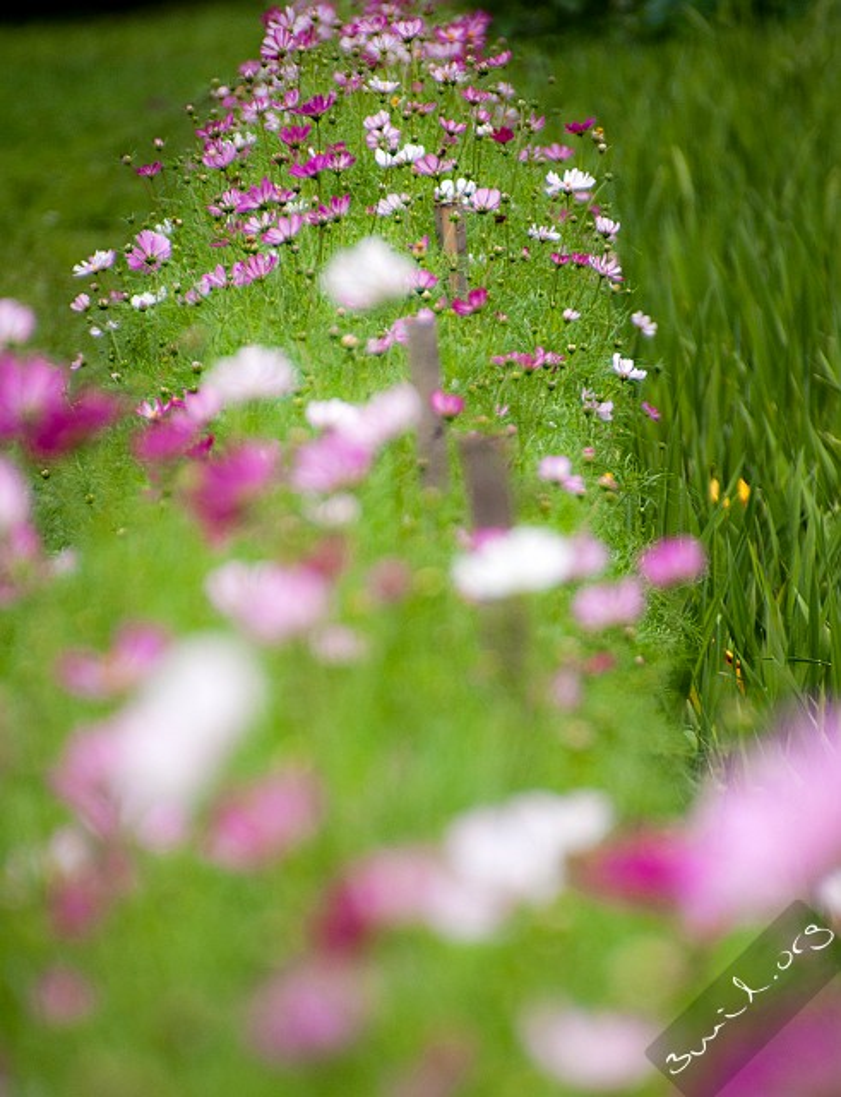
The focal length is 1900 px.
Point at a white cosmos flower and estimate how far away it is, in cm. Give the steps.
Location: (514, 564)
Opposite edges: (453, 578), (574, 549)
Apparent span = sqrt((574 - 453)^2 + (578 - 549)^2) = 124 px
Real span: about 7.0 cm
Distance from the camera = focal length * real span / apparent span = 1900 * 7.0 / 124 = 107.3 cm
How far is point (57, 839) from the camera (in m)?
1.021
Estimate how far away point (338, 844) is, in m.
0.961
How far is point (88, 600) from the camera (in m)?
1.282
